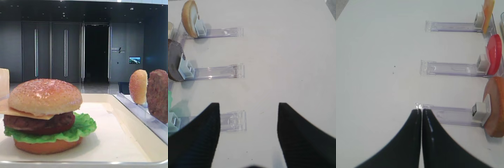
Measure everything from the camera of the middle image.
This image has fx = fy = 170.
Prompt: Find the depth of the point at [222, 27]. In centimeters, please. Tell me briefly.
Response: Measured from the camera, the point at [222, 27] is 50.7cm away.

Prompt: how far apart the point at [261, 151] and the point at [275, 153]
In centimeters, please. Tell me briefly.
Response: The estimated distance from the point at [275, 153] to the point at [261, 151] is 2.4cm.

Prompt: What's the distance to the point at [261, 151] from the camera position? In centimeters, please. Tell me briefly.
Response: The depth of the point at [261, 151] is 30.2cm.

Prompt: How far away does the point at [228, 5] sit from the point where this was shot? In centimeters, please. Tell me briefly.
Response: In camera coordinates, the point at [228, 5] has a depth of 57.6cm.

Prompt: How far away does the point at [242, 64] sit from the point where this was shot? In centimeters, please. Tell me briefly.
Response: The estimated depth of the point at [242, 64] from the camera is 41.9cm.

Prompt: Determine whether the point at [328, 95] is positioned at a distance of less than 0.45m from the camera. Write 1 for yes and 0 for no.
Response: 1

